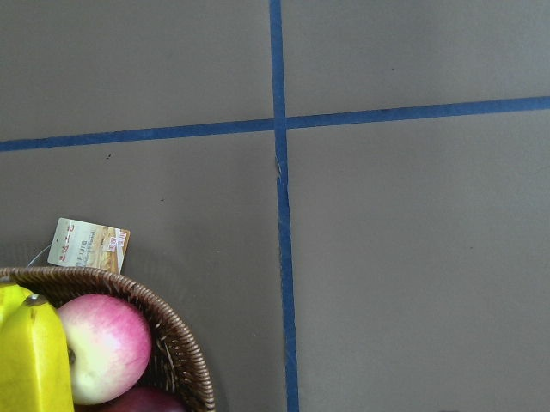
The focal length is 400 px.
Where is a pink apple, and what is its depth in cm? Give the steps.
Location: (107, 332)
Edges: (99, 295), (116, 395)
Size in pixels = sqrt((116 - 99)**2 + (395 - 295)**2) = 101 px
Actual size ~ 7.6 cm
Depth = focal length * actual size / size in pixels = 400 * 7.6 / 101 = 30.1 cm
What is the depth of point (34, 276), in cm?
32.5
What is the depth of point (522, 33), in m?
0.315
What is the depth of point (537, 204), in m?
0.313
